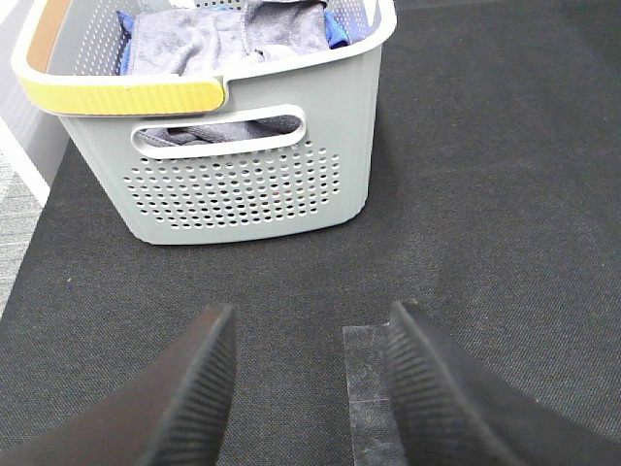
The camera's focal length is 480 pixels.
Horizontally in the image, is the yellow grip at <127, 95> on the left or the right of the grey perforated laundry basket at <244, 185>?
Left
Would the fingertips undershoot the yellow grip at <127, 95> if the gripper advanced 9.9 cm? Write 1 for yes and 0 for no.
1
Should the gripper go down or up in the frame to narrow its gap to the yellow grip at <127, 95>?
Up
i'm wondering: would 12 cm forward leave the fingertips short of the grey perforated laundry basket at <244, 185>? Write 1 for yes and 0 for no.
1
